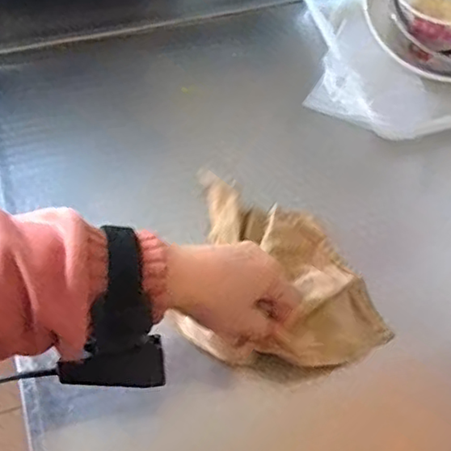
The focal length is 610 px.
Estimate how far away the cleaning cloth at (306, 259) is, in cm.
50.1
